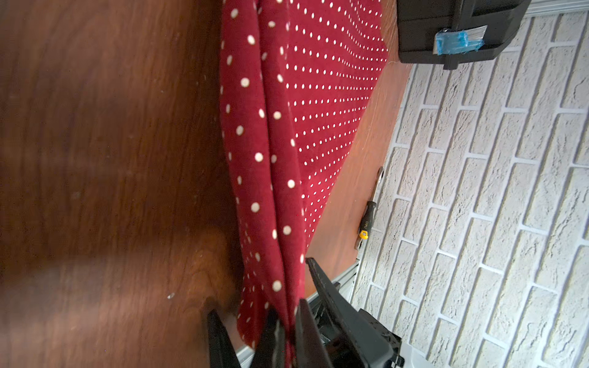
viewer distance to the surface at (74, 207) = 9 centimetres.
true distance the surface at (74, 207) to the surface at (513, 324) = 79 centimetres.
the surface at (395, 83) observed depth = 50 centimetres.
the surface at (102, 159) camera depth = 9 centimetres.
